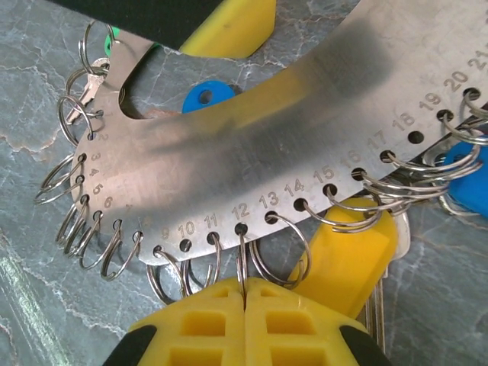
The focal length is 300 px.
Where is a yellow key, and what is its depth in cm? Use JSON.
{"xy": [351, 262], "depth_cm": 8.6}
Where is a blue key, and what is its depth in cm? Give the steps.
Location: (209, 93)
Endpoints: (184, 100), (229, 86)
Size in pixels = sqrt((229 - 184)**2 + (100 - 86)**2) = 47 px
Actual size ~ 1.9 cm
Depth = focal length * actual size / size in pixels = 300 * 1.9 / 47 = 12.1 cm
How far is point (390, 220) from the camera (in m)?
0.086
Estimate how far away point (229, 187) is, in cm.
10.0
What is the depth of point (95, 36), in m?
0.142
